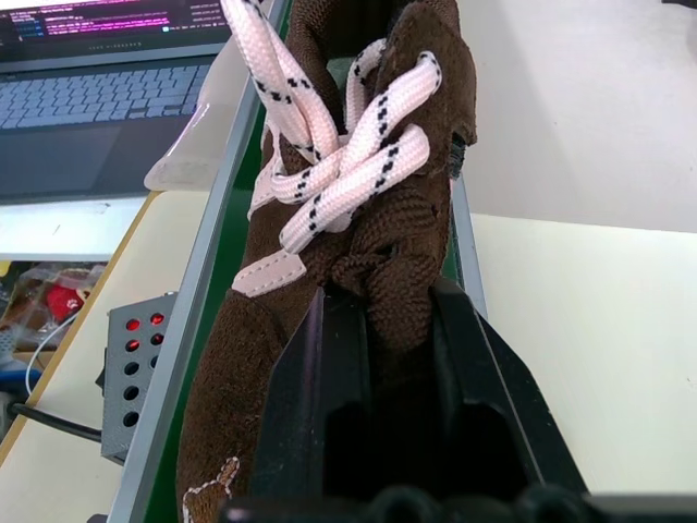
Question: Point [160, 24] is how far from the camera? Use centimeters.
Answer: 47.4 cm

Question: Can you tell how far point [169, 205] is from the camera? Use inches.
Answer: 10.0 in

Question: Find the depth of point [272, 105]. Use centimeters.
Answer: 7.6 cm

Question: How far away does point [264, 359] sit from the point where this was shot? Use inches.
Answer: 3.9 in

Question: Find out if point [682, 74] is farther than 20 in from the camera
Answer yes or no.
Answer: no

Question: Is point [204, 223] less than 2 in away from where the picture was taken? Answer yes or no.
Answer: no

